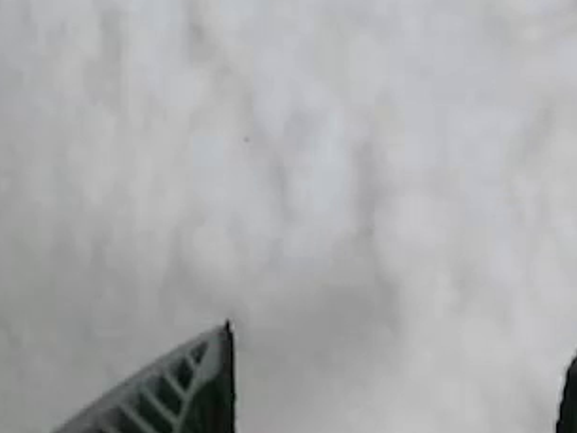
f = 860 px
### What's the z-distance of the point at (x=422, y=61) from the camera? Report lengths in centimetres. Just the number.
15.9

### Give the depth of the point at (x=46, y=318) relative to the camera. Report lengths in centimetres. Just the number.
16.3

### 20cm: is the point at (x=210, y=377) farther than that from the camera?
nope

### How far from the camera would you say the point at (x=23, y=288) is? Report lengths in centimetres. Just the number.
16.5

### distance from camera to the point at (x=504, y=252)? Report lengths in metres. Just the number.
0.154

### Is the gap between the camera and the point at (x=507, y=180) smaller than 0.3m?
yep

